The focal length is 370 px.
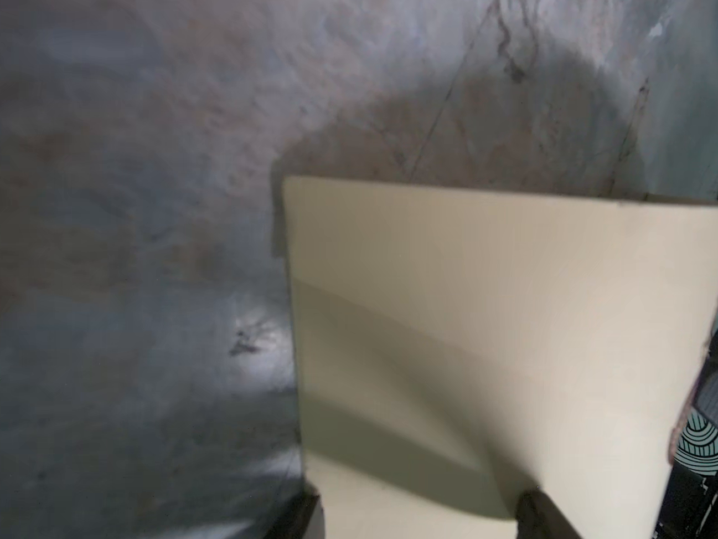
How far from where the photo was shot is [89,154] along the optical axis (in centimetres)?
5.6

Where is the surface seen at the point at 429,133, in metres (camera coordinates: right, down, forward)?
(0.016, -0.028, 0.084)

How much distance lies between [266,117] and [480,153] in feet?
0.18

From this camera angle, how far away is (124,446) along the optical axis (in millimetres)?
69

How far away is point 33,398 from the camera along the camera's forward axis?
0.06m

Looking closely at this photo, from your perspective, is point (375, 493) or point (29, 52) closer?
point (29, 52)

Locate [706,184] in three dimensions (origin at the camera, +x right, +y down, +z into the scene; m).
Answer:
(0.244, -0.057, 0.228)

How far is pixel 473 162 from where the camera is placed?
9.4 centimetres

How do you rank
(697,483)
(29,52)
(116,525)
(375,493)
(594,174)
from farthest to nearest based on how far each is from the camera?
(697,483) > (594,174) > (375,493) > (116,525) > (29,52)

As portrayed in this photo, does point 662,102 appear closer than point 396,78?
No

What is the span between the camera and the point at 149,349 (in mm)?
66

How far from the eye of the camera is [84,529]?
0.07 m

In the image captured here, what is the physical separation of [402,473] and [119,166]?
0.09 m

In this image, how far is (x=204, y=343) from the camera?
0.233ft

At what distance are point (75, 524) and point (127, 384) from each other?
0.03 m

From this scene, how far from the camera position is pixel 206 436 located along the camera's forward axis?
0.251 feet

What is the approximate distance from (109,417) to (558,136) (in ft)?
0.42

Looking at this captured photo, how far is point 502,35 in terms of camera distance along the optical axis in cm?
8.7

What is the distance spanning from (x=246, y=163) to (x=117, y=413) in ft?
0.14

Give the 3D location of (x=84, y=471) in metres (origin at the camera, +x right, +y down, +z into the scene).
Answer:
(-0.044, 0.031, 0.067)

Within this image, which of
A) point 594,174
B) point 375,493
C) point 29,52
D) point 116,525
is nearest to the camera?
point 29,52

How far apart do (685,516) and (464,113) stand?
46.2 centimetres
